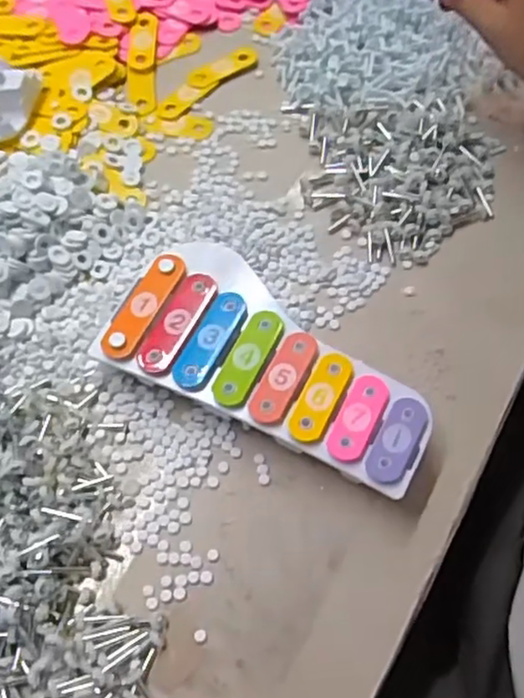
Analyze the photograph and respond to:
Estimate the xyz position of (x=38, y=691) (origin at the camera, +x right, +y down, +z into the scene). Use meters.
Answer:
(-0.132, 0.203, 0.373)

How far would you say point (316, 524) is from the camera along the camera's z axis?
0.419 m

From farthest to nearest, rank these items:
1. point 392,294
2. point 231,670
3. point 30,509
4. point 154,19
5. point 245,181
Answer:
1. point 154,19
2. point 245,181
3. point 392,294
4. point 30,509
5. point 231,670

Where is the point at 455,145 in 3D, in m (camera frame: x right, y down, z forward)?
(0.158, -0.161, 0.556)

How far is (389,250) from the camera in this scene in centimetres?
51.6

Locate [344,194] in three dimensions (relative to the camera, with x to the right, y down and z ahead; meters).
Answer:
(0.066, -0.118, 0.542)

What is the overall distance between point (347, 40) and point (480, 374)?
0.321 metres

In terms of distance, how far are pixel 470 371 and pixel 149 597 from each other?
268 mm

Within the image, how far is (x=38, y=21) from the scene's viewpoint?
0.625m

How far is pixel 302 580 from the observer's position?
0.402 metres

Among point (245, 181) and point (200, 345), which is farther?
point (245, 181)

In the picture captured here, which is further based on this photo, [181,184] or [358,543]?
[181,184]

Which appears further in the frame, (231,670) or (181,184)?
(181,184)

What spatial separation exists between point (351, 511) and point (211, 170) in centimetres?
30.3

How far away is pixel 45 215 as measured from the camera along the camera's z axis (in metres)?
0.512

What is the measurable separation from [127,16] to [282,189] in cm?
22.5

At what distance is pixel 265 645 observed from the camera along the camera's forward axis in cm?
38.4

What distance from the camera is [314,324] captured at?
1.616 feet

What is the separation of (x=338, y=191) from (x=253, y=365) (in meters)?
0.184

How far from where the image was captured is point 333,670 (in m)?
0.377

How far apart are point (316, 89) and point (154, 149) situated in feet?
0.470

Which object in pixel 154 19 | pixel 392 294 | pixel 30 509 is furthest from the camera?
pixel 154 19

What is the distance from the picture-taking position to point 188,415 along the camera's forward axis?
464 millimetres
